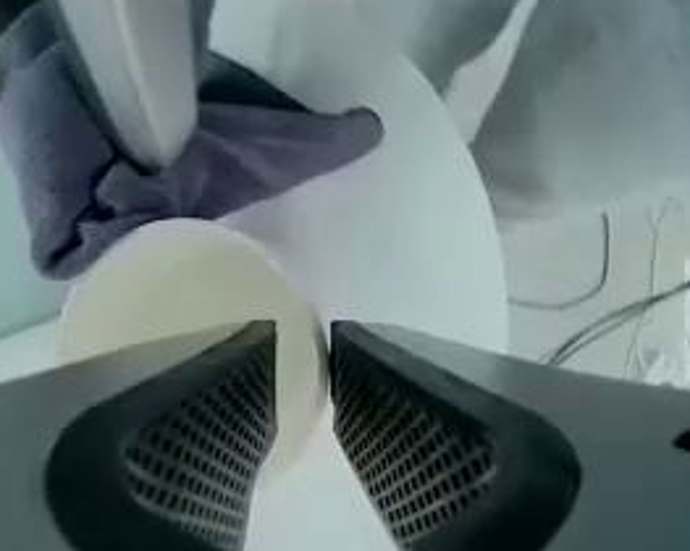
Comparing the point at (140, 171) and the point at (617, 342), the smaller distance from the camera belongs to the point at (140, 171).
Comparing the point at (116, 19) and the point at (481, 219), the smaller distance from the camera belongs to the point at (116, 19).
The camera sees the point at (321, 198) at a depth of one hundred ninety-three millimetres.
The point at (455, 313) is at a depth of one hundred ninety-six millimetres.
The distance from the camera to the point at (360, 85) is one hundred ninety-one millimetres.
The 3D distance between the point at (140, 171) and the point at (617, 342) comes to one thousand one hundred millimetres.
